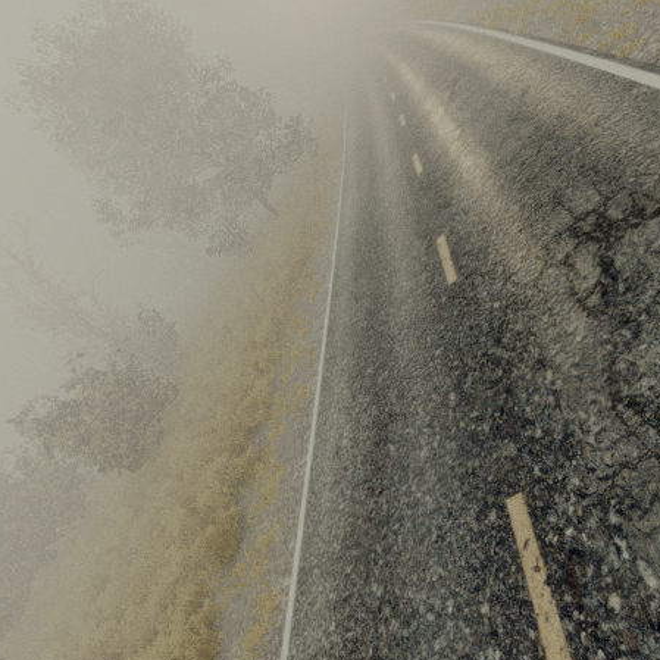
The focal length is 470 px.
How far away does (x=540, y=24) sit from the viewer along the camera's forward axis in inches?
402

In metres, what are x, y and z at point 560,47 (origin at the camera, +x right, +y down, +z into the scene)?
(4.50, -5.50, 8.33)

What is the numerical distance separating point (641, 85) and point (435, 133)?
6312 millimetres

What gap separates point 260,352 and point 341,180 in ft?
30.3

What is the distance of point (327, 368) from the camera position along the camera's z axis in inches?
373

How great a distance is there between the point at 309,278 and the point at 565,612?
12384 millimetres

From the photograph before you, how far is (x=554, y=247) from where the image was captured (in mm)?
5334

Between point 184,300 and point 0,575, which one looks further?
point 184,300

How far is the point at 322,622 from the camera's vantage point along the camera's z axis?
5593 millimetres

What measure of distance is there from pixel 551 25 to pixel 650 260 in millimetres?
8503

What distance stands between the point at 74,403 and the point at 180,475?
694cm

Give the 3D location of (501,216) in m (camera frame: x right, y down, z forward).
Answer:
(2.56, -1.70, 6.68)

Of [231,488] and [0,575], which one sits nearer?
[231,488]

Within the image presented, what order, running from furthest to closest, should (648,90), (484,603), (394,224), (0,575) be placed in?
(0,575) > (394,224) > (648,90) > (484,603)

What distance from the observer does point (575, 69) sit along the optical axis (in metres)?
7.34

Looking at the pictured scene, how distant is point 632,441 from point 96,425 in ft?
59.1

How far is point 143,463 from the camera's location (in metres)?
18.6

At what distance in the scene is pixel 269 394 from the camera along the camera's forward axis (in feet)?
39.7

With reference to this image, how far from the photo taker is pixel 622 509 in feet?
10.9

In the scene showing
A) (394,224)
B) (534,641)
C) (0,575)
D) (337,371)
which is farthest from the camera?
(0,575)

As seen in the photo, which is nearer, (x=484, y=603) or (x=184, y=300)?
(x=484, y=603)

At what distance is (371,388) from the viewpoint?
7.36m
